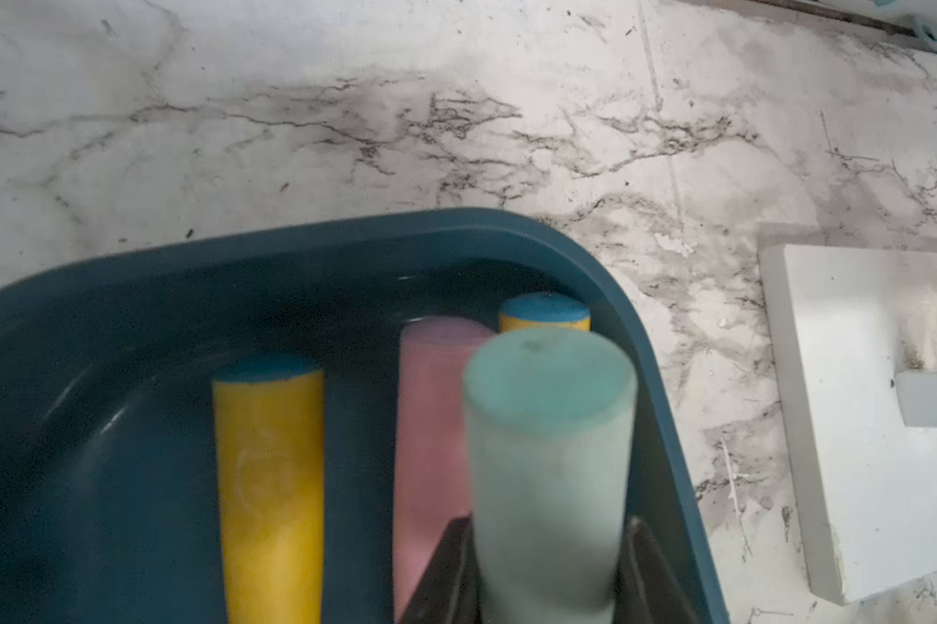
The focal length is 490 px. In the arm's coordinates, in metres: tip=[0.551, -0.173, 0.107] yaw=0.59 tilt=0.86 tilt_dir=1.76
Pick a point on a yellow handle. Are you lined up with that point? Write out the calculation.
Yellow handle: at (267, 403)
Where the gripper would land, going straight down: (540, 542)
Error right in the image: about -0.053 m
Error up in the image: about 0.026 m
Image right, in the arm's axes = (cos(yaw), sin(yaw)) = (cos(0.59), sin(0.59)) = (0.831, 0.556)
Image up, in the arm's axes = (-sin(yaw), cos(yaw)) = (-0.556, 0.831)
Move = error right * image right + error up * image up = -0.053 * (0.831, 0.556) + 0.026 * (-0.556, 0.831) = (-0.058, -0.008) m
New position = tip + move = (0.551, -0.173) + (-0.058, -0.008) = (0.493, -0.181) m
Distance to move = sqrt((-0.058)^2 + (-0.008)^2) = 0.059 m
Lined up (within 0.02 m)? 0.059 >= 0.02, so no
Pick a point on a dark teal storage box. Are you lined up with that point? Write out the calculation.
Dark teal storage box: at (28, 543)
Where the gripper would land, going straight down: (540, 542)
Error right in the image: about -0.102 m
Error up in the image: about -0.004 m
Image right, in the arm's axes = (cos(yaw), sin(yaw)) = (cos(0.59), sin(0.59)) = (0.831, 0.556)
Image up, in the arm's axes = (-sin(yaw), cos(yaw)) = (-0.556, 0.831)
Move = error right * image right + error up * image up = -0.102 * (0.831, 0.556) + (-0.004) * (-0.556, 0.831) = (-0.083, -0.060) m
New position = tip + move = (0.551, -0.173) + (-0.083, -0.060) = (0.468, -0.233) m
Distance to move = sqrt((-0.083)^2 + (-0.060)^2) = 0.102 m
Lined up (within 0.02 m)? 0.102 >= 0.02, so no
